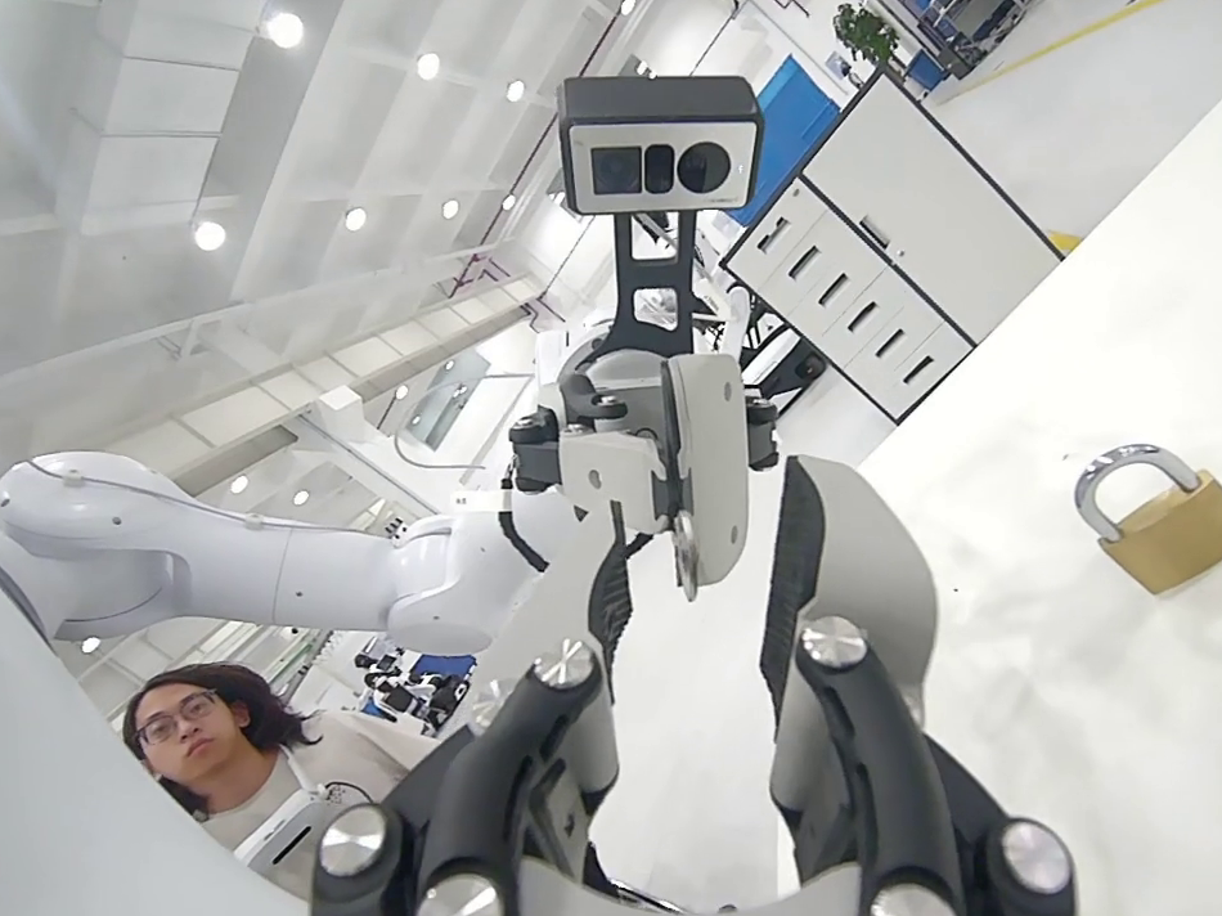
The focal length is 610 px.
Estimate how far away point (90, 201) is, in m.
2.907
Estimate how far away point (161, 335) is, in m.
3.674
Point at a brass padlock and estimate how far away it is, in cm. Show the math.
Location: (1191, 525)
Edges: (1102, 454), (1211, 567)
Apparent size = √((1211 - 1102)² + (567 - 454)²) = 157 px
Real size ≈ 5.8 cm
Distance from the camera = focal length · real size / apparent size = 610 · 5.8 / 157 = 22.5 cm
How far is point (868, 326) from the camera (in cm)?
215.6
